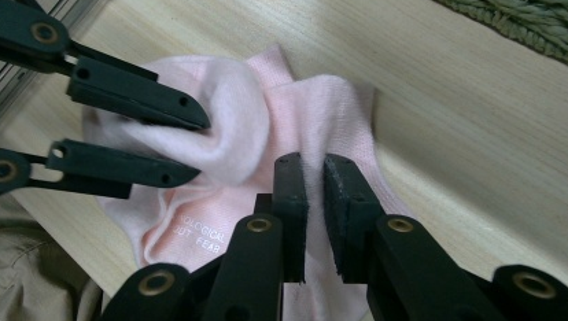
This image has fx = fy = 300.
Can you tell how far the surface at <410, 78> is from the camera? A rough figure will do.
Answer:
11 cm
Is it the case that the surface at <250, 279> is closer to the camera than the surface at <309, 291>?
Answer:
Yep
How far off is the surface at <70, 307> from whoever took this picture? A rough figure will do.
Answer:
18 cm
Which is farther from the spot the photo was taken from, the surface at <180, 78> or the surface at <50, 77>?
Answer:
The surface at <50, 77>
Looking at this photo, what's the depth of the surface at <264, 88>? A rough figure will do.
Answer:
11 cm
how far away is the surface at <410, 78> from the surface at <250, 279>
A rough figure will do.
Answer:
10 cm
